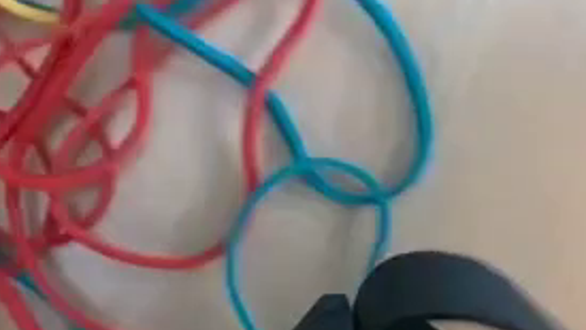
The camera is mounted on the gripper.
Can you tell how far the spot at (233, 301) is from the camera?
0.126 m
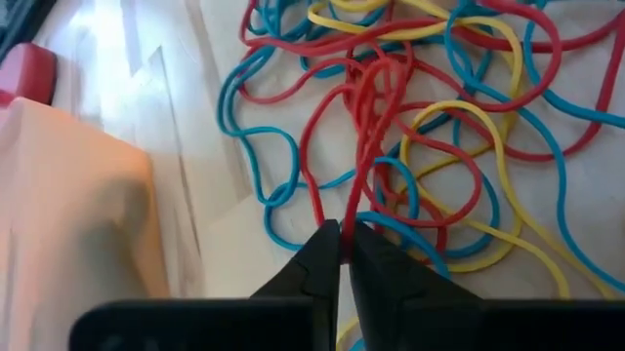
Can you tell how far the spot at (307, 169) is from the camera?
0.133 m
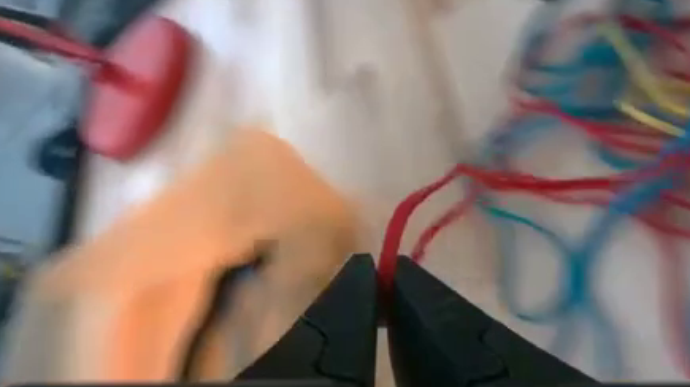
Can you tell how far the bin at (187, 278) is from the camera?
0.350 m
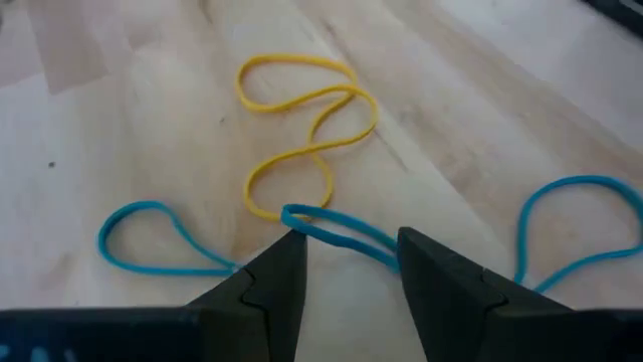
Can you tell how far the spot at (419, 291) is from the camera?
0.087 m
